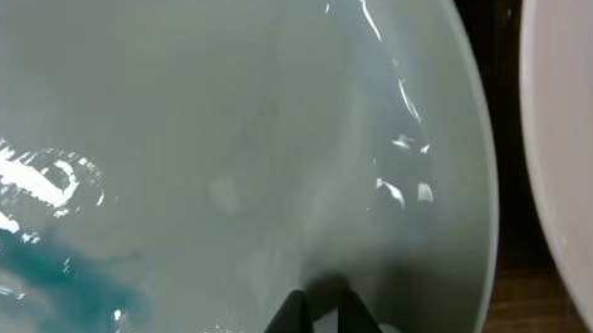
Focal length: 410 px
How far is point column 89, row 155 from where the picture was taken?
0.098 metres
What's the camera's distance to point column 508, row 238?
0.082 metres
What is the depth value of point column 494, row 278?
0.087 metres
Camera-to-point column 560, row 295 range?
0.086 metres
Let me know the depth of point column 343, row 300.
0.084 metres
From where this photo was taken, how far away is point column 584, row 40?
0.067 metres
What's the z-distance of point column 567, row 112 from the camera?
0.070 metres
